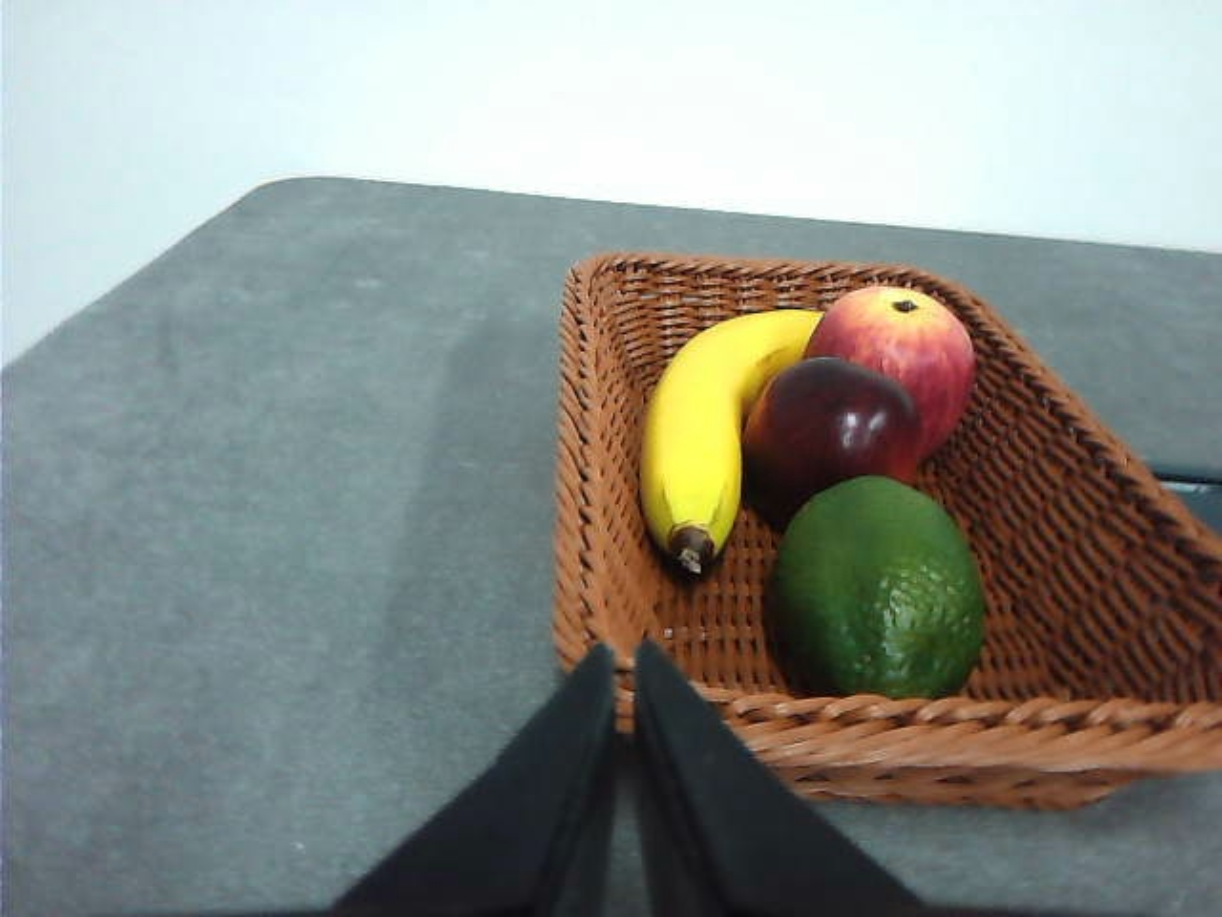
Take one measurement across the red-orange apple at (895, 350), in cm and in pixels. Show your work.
True span ≈ 6.8 cm
Edge pixels: (841, 296), (960, 414)
Apparent span = √((960 − 841)² + (414 − 296)²) = 168 px
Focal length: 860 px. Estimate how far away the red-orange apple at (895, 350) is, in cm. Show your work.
Distance from the camera = focal length × true span ÷ apparent span = 860 × 6.8 ÷ 168 = 34.8 cm
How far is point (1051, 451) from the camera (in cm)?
32.0
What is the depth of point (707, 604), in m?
0.294
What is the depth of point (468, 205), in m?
0.678
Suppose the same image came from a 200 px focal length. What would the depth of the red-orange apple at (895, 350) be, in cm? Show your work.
Distance from the camera = focal length × true span ÷ apparent span = 200 × 6.8 ÷ 168 = 8.1 cm
